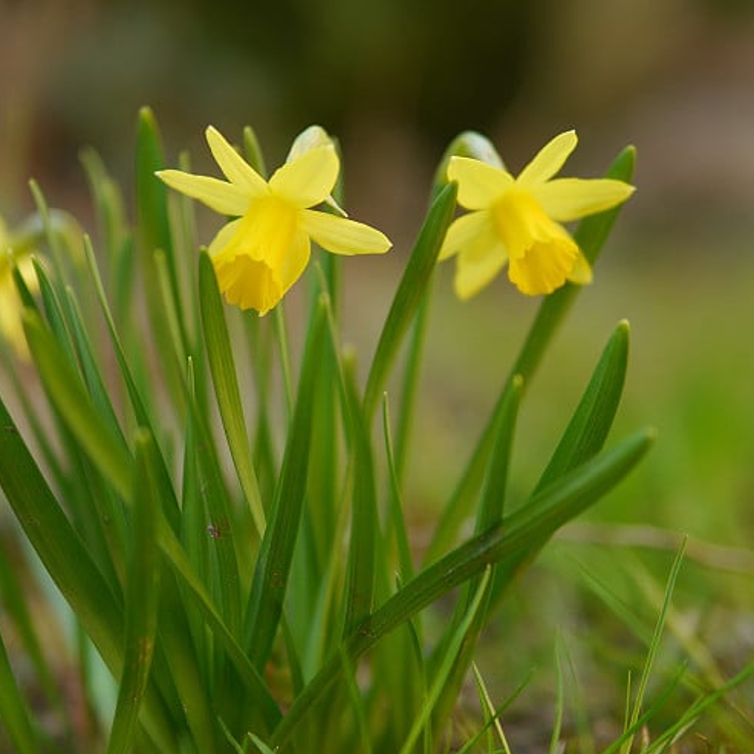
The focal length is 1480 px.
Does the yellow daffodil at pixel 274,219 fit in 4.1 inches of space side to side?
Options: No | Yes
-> Yes
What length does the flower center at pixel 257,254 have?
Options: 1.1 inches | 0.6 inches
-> 1.1 inches
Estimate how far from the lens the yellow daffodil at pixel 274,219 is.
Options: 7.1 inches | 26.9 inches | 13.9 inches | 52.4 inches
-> 13.9 inches
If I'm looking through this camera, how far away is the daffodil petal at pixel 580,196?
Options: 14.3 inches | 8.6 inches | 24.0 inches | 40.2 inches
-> 14.3 inches
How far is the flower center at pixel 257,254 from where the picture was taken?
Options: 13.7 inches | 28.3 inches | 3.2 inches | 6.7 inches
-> 13.7 inches
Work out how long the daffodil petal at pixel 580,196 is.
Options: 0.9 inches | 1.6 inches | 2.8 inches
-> 0.9 inches
